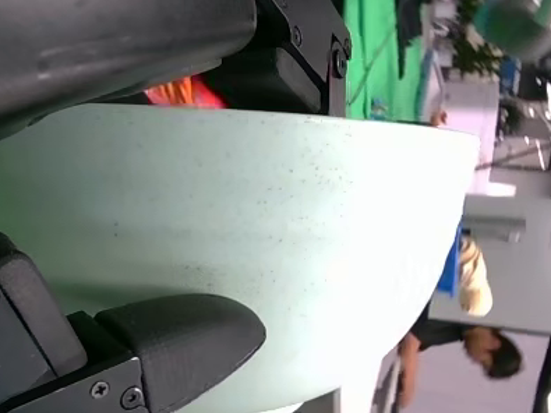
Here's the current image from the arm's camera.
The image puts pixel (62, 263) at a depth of 0.103 meters.
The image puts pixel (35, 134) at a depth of 0.093 meters.
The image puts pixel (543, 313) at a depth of 1.278 meters.
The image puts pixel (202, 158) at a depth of 0.093 meters.
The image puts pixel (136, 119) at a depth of 0.091 meters.
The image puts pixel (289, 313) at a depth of 0.108 meters.
